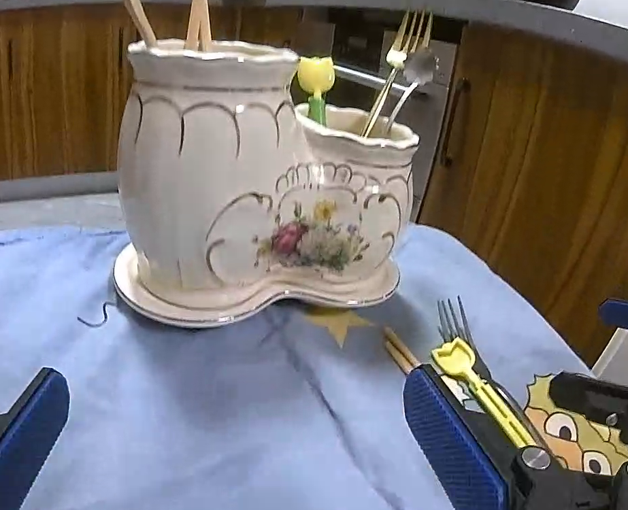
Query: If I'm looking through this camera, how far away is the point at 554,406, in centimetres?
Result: Approx. 22.6 centimetres.
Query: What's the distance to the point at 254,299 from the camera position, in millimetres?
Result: Approx. 230 millimetres.
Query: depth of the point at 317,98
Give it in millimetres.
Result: Approx. 252 millimetres.
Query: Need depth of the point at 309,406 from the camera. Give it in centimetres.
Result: Approx. 19.7 centimetres.
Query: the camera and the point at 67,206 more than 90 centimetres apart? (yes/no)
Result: Yes.
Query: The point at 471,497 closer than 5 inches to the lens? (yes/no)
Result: Yes.
